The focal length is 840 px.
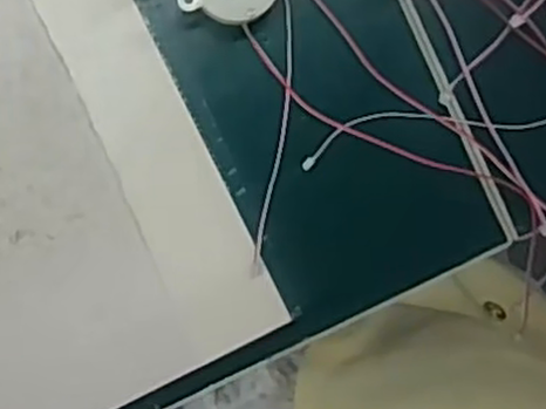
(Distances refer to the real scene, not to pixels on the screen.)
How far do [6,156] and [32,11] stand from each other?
57mm

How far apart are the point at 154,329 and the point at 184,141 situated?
75mm

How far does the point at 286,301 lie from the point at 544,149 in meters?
0.118

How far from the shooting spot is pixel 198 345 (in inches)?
13.07

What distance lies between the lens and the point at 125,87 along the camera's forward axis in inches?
12.50

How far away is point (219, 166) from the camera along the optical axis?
1.079 ft

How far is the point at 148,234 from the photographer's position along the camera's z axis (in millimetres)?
325

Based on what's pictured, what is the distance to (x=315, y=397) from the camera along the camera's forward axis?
0.310 m

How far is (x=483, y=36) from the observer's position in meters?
0.332

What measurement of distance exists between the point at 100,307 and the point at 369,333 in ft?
0.373

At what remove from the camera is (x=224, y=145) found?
328mm

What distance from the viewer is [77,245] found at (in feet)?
1.053

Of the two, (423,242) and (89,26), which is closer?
(89,26)

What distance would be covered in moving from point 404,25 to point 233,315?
0.133m

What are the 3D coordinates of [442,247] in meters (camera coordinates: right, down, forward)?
(0.068, 0.017, 0.348)

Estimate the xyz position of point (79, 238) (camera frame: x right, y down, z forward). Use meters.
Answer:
(-0.075, 0.013, 0.321)

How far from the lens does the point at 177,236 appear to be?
327 millimetres

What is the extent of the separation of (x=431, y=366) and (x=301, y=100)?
0.359 feet

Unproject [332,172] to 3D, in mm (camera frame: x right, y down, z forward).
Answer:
(23, -13, 332)
